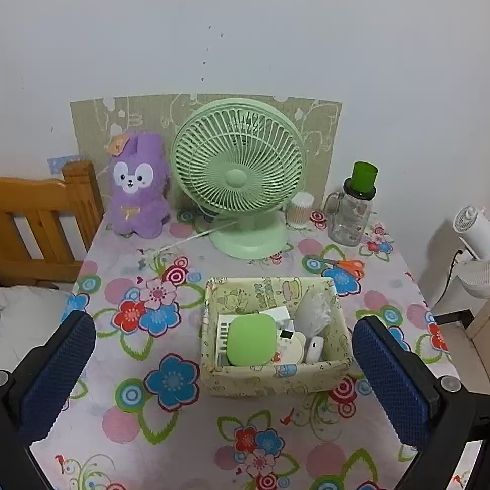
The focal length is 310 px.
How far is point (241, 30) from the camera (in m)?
0.520
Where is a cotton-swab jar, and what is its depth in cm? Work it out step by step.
Location: (300, 209)
Opposite edges: (293, 227), (305, 191)
Size in pixels = √((305 − 293)² + (227 − 191)²) = 38 px
Physical size ≈ 8.9 cm
Depth = focal length × physical size / size in pixels = 310 × 8.9 / 38 = 72.6 cm
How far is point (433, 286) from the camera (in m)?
1.027
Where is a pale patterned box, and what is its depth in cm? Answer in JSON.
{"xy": [274, 369], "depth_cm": 34.6}
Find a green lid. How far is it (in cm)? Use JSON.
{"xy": [364, 175], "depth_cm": 57.1}
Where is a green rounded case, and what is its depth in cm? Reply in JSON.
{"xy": [251, 340], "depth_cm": 43.4}
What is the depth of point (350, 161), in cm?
70.5
